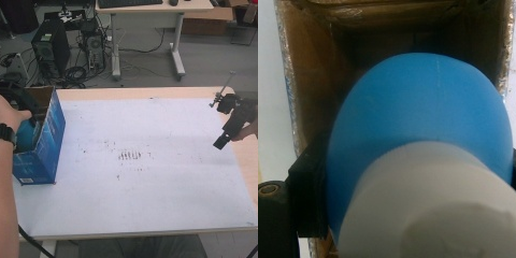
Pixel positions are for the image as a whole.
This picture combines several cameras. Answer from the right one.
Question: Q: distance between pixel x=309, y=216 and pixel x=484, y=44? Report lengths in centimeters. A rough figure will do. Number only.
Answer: 12

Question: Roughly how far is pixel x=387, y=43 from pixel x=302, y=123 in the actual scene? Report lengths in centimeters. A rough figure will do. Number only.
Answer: 17

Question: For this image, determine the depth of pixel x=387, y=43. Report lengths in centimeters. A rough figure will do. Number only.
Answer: 26

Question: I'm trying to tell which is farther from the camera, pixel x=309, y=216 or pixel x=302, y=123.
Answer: pixel x=302, y=123

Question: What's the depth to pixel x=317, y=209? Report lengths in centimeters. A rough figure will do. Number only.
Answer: 9

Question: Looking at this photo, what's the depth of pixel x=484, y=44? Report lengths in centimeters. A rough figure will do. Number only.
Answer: 12

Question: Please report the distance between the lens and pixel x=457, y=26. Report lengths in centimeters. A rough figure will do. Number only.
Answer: 17

